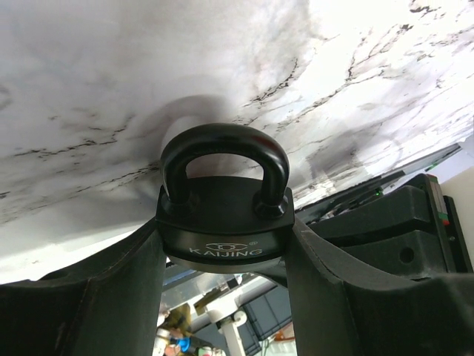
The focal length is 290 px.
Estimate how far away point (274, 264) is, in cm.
12.9
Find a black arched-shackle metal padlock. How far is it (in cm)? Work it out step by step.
Pixel: (221, 224)
Opposite edges: (158, 198), (292, 198)
Apparent size = 292 - 158 = 134 px
Actual size ≈ 5.4 cm
Depth = focal length × actual size / apparent size = 290 × 5.4 / 134 = 11.7 cm
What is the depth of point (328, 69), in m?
0.102
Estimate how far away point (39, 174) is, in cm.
7.9
